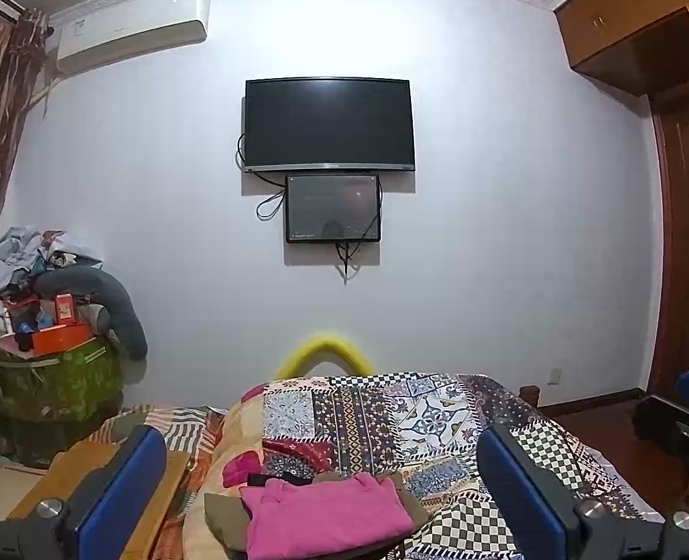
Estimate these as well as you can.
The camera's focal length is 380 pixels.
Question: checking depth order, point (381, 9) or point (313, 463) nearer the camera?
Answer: Point (313, 463).

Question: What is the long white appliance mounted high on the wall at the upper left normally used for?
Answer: It is normally used for cooling or heating the air in a room.

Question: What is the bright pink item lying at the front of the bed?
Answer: It is a folded piece of fabric that appears to be a garment.

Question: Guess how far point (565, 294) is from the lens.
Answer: About 1.79m.

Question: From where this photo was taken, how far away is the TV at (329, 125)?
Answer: About 1.53m.

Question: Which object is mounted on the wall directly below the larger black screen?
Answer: A smaller black-framed rectangular panel.

